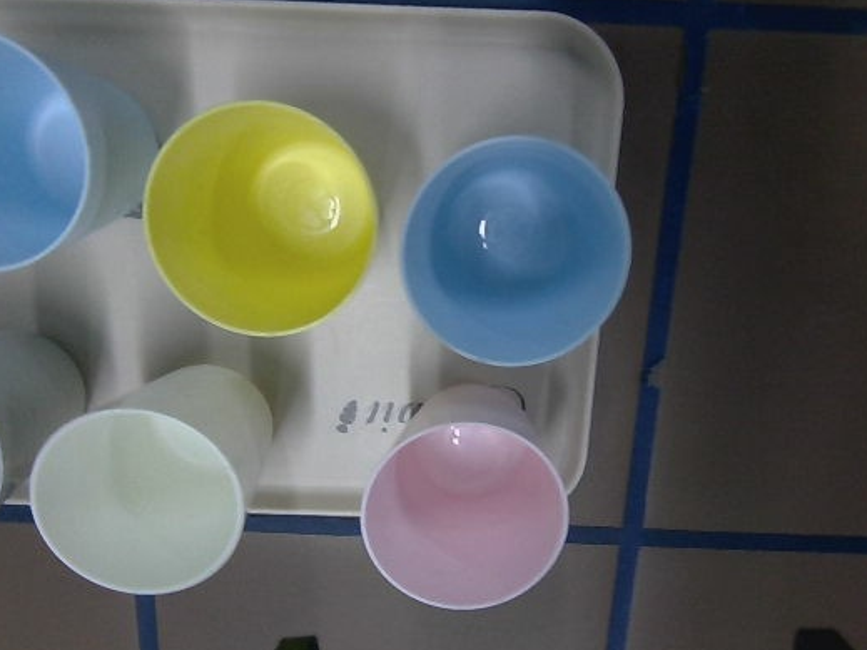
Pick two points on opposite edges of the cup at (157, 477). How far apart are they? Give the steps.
True span ≈ 7.6 cm
Edges: (120, 401), (206, 576)
Span in pixels = sqrt((206 - 120)^2 + (576 - 401)^2) = 195 px
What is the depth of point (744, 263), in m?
0.342
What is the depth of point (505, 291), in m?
0.334
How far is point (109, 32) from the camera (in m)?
0.309
